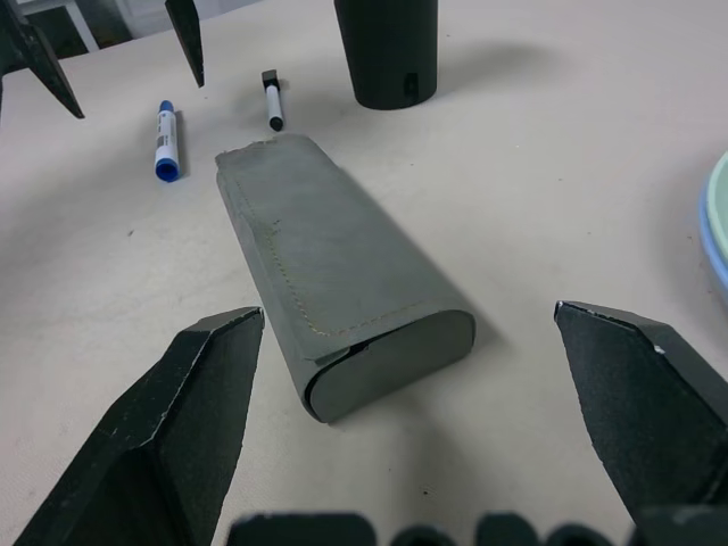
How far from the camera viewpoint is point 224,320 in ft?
0.283

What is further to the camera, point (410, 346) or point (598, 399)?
point (410, 346)

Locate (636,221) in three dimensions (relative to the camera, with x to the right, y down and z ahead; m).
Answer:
(0.111, -0.021, 0.177)

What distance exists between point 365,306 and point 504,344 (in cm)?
5.2

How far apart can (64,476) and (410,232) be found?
0.157 meters

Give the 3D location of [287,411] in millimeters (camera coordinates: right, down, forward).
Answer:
(-23, 44, 144)

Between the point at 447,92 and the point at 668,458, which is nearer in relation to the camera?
the point at 668,458

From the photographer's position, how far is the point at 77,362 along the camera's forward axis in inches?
6.90

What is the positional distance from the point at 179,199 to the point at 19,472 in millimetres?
150

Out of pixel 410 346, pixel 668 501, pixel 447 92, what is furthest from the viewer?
pixel 447 92

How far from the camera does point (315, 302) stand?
0.134 metres

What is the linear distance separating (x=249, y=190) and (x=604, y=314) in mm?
146

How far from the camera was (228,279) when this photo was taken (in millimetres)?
195

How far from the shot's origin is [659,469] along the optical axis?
68 millimetres

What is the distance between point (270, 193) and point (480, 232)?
0.292ft

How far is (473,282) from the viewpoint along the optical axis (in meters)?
0.168

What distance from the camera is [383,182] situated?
0.226 meters

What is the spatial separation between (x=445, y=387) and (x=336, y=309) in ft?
0.141

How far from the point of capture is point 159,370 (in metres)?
0.069

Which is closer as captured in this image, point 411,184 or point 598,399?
point 598,399

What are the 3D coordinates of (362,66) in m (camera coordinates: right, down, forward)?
(0.002, -0.125, 0.268)

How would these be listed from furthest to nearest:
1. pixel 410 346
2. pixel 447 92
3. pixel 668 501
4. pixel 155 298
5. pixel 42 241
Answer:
pixel 447 92 > pixel 42 241 > pixel 155 298 > pixel 410 346 > pixel 668 501

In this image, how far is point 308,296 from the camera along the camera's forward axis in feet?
0.447
